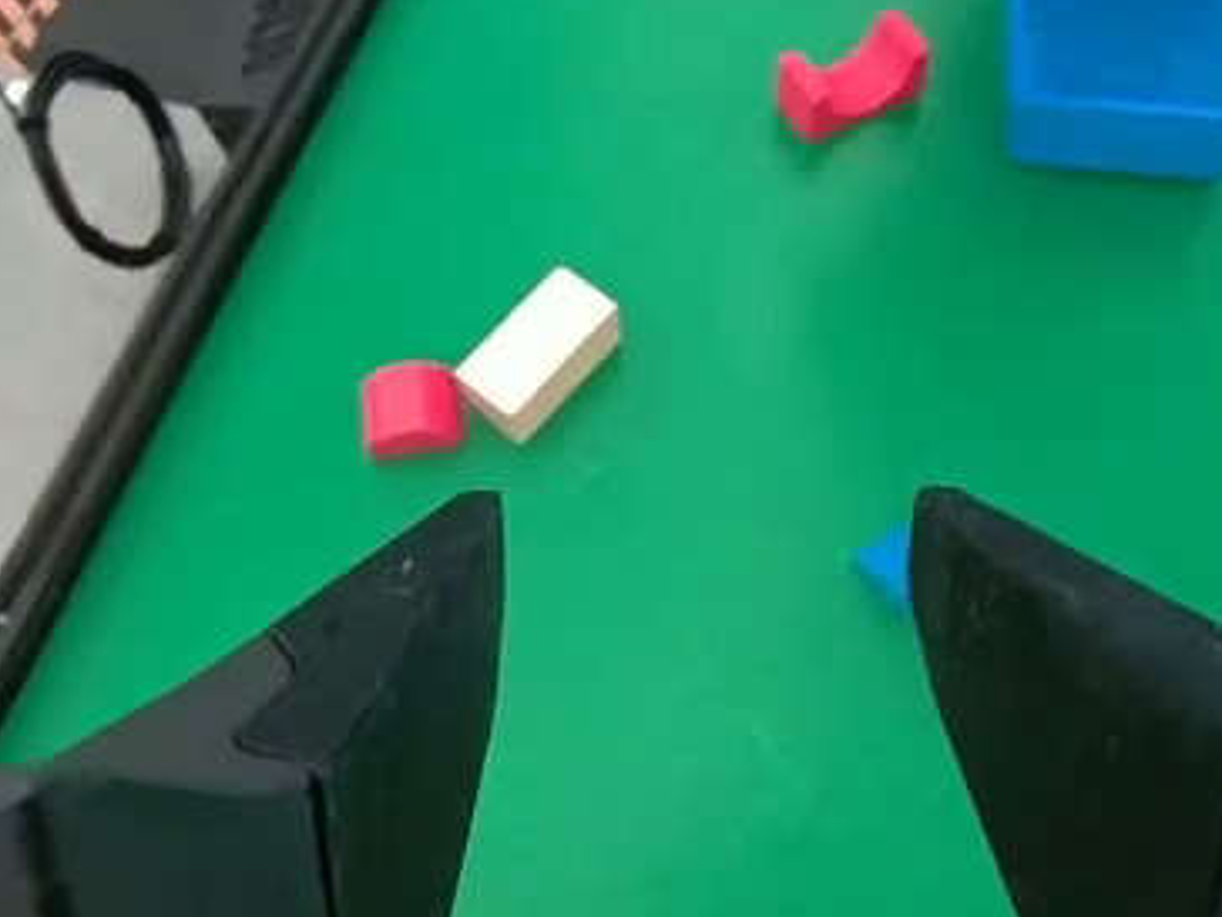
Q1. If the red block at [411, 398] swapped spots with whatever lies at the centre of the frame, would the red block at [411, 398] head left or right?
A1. Right.

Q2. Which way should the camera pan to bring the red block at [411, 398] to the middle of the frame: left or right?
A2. Left.

